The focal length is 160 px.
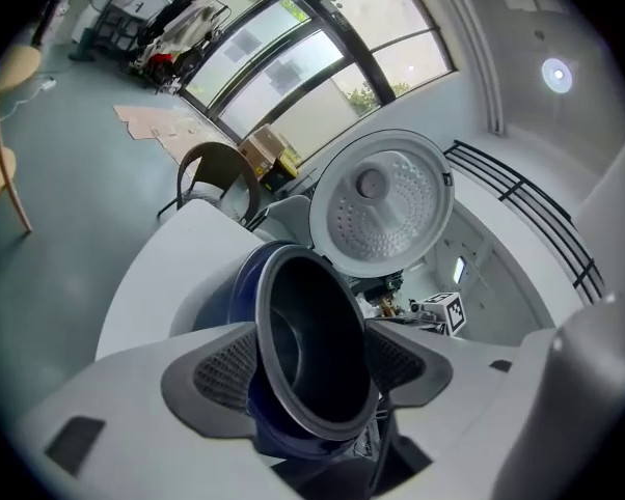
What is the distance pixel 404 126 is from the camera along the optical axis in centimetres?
374.6

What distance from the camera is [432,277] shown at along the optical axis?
309.56 inches

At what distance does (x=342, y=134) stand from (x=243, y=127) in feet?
9.465

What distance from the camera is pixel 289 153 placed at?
4.374 metres

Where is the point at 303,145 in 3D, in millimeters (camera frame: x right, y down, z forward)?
(-269, -3158, 4275)

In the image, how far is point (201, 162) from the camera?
3.621 feet

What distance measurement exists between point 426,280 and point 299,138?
31.096 ft

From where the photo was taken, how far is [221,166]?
49.20 inches

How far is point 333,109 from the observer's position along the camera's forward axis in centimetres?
362.4

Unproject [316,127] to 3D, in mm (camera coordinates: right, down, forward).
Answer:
(103, -3595, 3937)

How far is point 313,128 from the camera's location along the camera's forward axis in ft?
12.948

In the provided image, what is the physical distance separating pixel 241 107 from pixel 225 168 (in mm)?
3972

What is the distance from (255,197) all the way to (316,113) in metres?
4.092

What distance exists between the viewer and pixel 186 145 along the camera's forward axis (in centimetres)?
224.1

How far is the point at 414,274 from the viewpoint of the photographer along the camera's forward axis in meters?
8.440

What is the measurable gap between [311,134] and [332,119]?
2.463 feet

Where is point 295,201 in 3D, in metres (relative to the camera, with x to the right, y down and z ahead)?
(-0.183, -0.515, 1.641)
